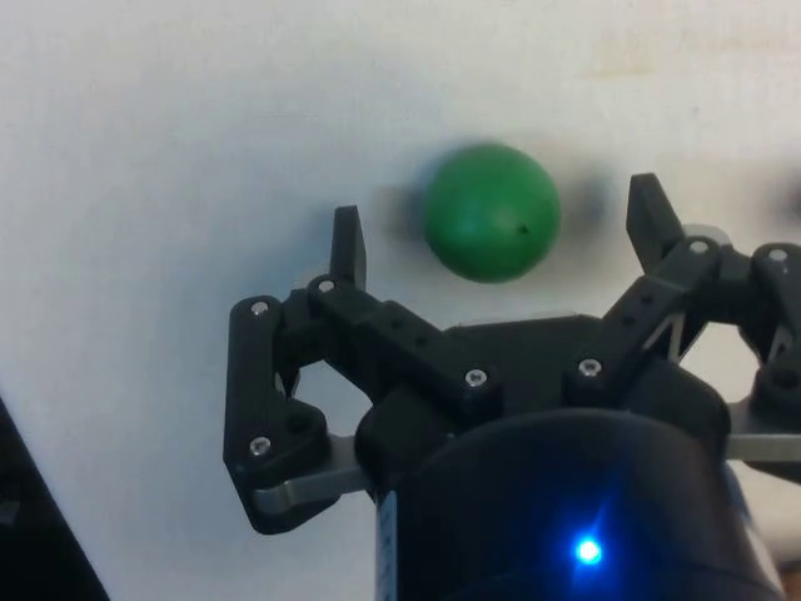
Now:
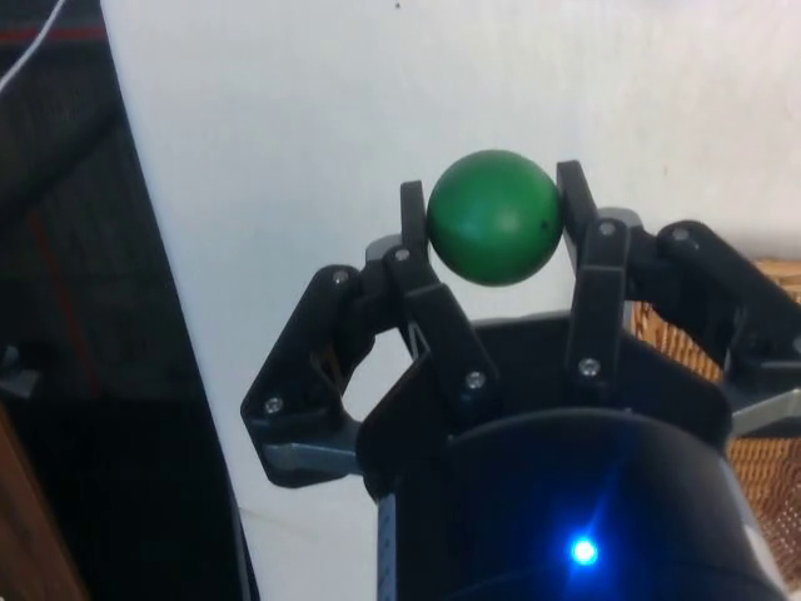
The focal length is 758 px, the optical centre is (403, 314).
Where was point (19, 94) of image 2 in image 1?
out of view
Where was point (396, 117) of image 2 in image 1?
hidden
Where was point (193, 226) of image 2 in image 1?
[131, 556]
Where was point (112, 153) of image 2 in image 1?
hidden
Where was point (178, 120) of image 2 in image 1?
[94, 448]
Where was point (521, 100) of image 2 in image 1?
hidden
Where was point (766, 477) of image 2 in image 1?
out of view
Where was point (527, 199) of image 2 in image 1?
moved
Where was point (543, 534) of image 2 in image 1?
on the gripper
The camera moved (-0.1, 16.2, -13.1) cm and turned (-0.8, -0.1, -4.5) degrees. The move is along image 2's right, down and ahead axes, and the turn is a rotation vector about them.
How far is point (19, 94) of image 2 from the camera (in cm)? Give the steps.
Match in image 1: out of view, so can't triangulate
Estimated depth ~ 132.8 cm
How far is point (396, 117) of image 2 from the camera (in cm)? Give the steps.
Match in image 1: hidden, so can't triangulate
Estimated depth ~ 45.7 cm
